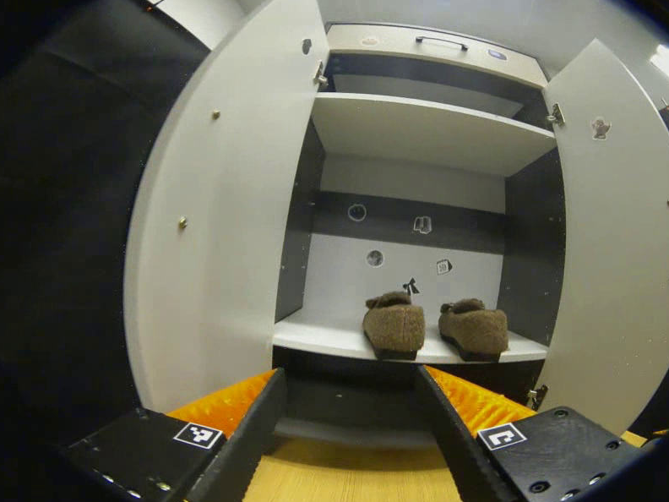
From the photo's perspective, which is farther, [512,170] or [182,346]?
[512,170]

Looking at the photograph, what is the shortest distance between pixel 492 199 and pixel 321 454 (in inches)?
31.56

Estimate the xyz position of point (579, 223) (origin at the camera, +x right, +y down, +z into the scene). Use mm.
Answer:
(402, -53, 308)

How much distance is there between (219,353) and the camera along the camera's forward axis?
9.32 inches

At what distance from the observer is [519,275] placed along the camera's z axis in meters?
0.506

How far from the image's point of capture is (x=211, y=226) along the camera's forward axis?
215 millimetres

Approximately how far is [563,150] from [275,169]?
0.510m

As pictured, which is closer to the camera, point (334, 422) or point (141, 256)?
point (141, 256)

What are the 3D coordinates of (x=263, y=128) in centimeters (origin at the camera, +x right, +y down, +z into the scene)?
(-8.3, -15.9, 27.4)

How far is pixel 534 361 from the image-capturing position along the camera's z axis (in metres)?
0.363

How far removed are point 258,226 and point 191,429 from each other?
0.274 m

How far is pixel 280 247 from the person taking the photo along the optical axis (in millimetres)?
408

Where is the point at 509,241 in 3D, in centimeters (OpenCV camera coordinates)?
(43.4, -2.8, 57.0)

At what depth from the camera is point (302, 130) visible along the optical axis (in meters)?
0.408

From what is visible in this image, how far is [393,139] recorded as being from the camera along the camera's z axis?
0.548 m

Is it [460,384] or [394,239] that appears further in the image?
[394,239]

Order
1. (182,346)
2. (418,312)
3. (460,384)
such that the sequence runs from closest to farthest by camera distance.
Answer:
(460,384), (182,346), (418,312)

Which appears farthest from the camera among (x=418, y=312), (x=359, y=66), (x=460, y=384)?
(x=359, y=66)

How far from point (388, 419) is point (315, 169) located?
61.9 centimetres

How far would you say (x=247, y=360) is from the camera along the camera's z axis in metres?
0.305

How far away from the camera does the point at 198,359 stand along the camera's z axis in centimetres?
19.9

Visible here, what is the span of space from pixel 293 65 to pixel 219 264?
12.66 inches

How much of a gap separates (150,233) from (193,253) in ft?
0.173
